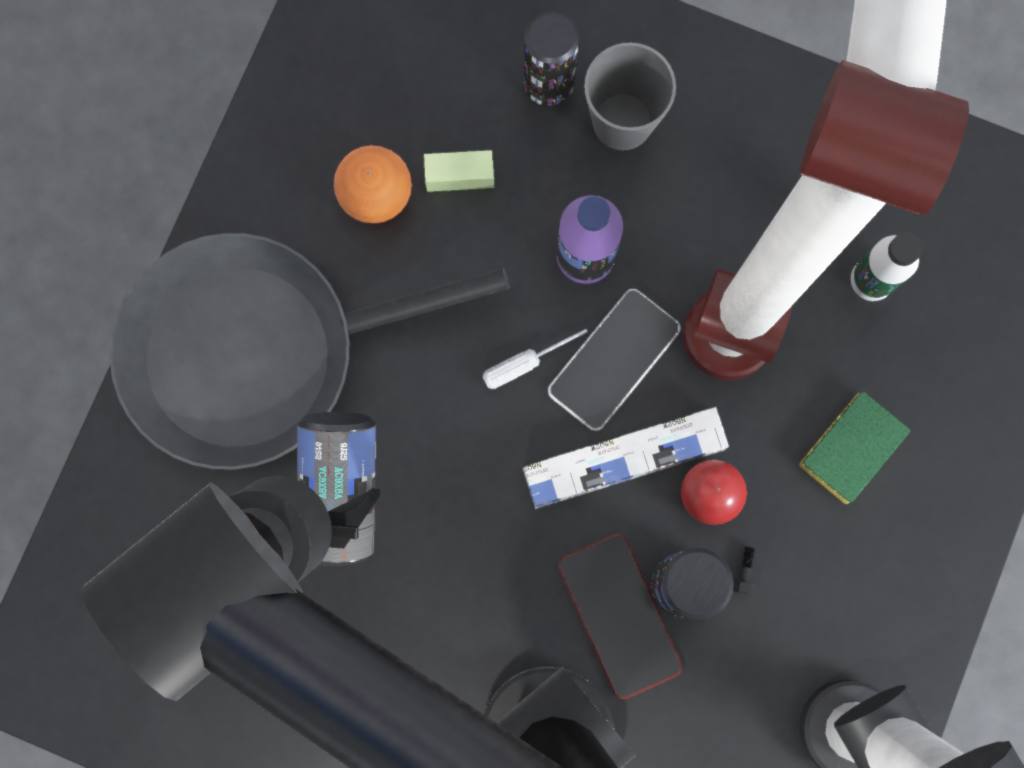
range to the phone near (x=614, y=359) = 1.55 metres
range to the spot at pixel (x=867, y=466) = 1.52 metres
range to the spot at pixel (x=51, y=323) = 2.48 metres
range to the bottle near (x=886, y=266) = 1.46 metres
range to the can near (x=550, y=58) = 1.47 metres
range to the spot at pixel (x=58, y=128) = 2.53 metres
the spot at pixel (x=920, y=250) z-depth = 1.43 metres
